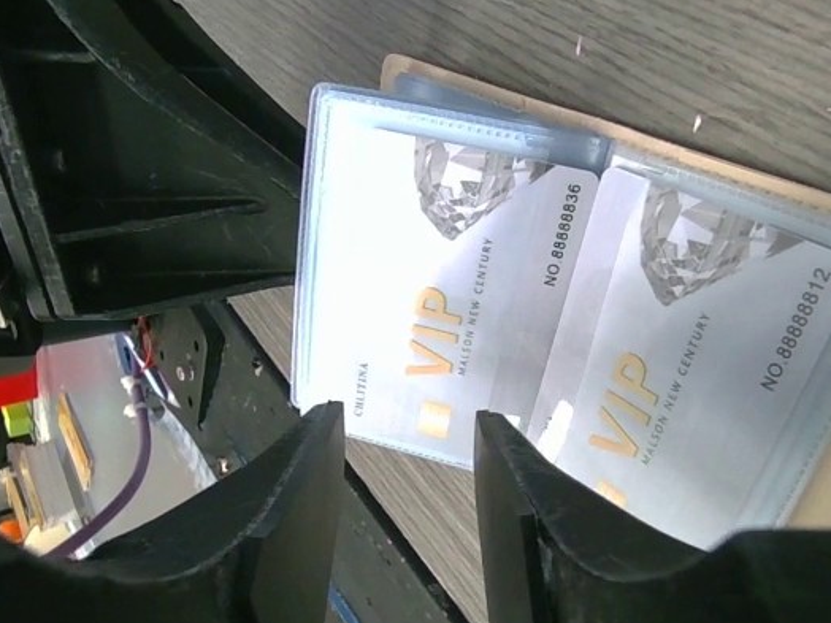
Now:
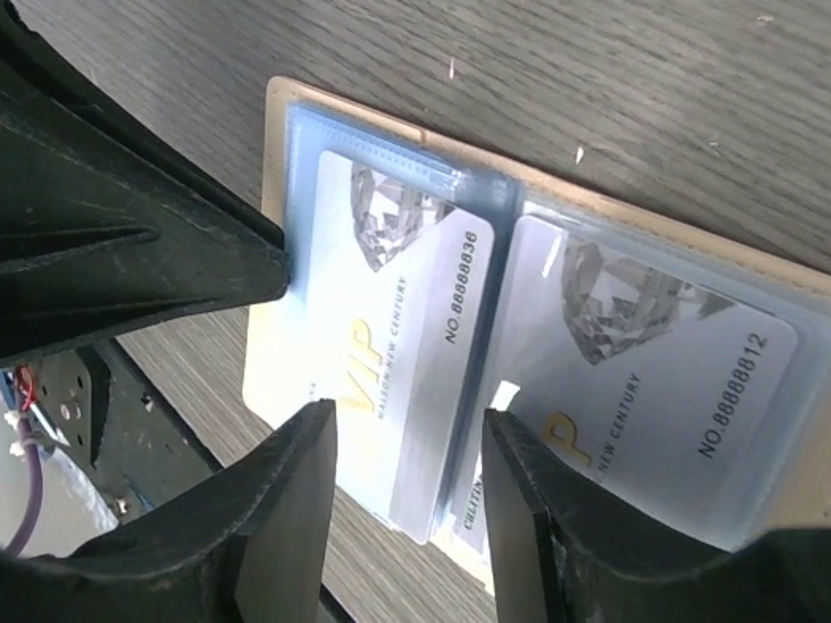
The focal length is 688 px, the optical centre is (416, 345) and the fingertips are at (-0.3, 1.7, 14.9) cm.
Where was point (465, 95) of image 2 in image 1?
[590, 70]
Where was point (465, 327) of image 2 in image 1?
[565, 271]
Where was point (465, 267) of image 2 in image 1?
[567, 216]
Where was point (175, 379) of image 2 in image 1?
[285, 345]
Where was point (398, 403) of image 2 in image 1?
[483, 356]
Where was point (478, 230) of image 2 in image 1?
[582, 181]
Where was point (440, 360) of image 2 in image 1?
[530, 308]
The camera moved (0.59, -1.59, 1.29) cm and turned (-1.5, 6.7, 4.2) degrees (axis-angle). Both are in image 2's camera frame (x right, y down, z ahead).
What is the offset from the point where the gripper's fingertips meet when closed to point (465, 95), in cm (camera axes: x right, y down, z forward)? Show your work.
Match in image 1: (590, 70)
Lens distortion: small
With the camera's turn undone = (590, 70) rotated by (1.5, -6.7, -4.2) degrees = (487, 46)
Disparity in y = 46 - 95 = -49 px
Pixels from centre = 46 - 345 = -299 px
Depth = (focal length * move down - pixels from centre * move ahead) / disparity = (688 * (-1.59) - (-299) * 1.29) / (-49) = (-1093.92 - (-385.71)) / (-49) = -708.21 / (-49) = 14.5 cm
Right of the camera = (x - centre x) * depth / focal length = (465 - 416) * 14.5 / 688 = 1.0 cm
Down from the camera = (y - centre y) * depth / focal length = (95 - 345) * 14.5 / 688 = -5.3 cm
From the fingertips = (right, down, depth) - fingertips = (1.0, -5.3, 14.5) - (-0.3, 1.7, 14.9) = (1.3, -7.0, -0.4) cm
Between the fingers? no
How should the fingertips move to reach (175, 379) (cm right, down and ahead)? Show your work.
Match in image 1: (285, 345)
Lens distortion: small
With the camera's turn undone = (285, 345) rotated by (1.5, -6.7, -4.2) degrees = (199, 340)
Disparity in y = 340 - 379 = -39 px
Pixels from centre = 340 - 345 = -5 px
Depth = (focal length * move down - pixels from centre * move ahead) / disparity = (688 * (-1.59) - (-5) * 1.29) / (-39) = (-1093.92 - (-6.45)) / (-39) = -1087.47 / (-39) = 27.9 cm
Right of the camera = (x - centre x) * depth / focal length = (175 - 416) * 27.9 / 688 = -9.8 cm
Down from the camera = (y - centre y) * depth / focal length = (379 - 345) * 27.9 / 688 = 1.4 cm
From the fingertips = (right, down, depth) - fingertips = (-9.8, 1.4, 27.9) - (-0.3, 1.7, 14.9) = (-9.5, -0.3, 13.0) cm
Between the fingers? no
